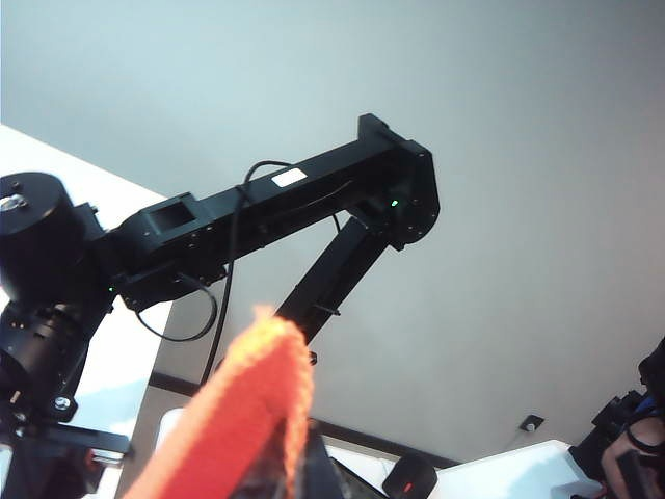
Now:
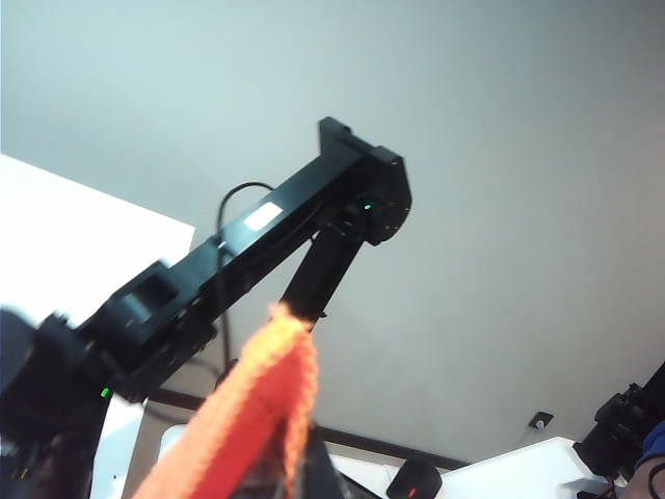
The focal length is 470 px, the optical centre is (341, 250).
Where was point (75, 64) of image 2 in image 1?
[85, 44]
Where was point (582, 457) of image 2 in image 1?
[578, 462]
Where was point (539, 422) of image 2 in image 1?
[530, 425]
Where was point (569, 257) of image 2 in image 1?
[570, 262]
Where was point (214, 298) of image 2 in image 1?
moved
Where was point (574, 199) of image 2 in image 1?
[578, 204]
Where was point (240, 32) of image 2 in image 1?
[253, 20]
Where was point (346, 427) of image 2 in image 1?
[339, 422]
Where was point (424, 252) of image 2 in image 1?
[426, 250]
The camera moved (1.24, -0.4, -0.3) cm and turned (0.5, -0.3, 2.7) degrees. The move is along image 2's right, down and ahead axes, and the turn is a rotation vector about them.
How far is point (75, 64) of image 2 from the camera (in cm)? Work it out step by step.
In image 1: (85, 44)
Lens distortion: small
Without the rotation = (85, 44) rotated by (-0.5, 0.3, -2.7) degrees = (80, 62)
Disparity in x = 80 - 75 = 5 px, too small to triangulate
Depth ~ 113.5 cm
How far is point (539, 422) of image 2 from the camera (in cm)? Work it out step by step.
In image 1: (530, 425)
Lens distortion: small
Without the rotation = (530, 425) rotated by (-0.5, 0.3, -2.7) degrees = (542, 421)
Disparity in x = 542 - 539 = 3 px, too small to triangulate
Depth ~ 195.4 cm
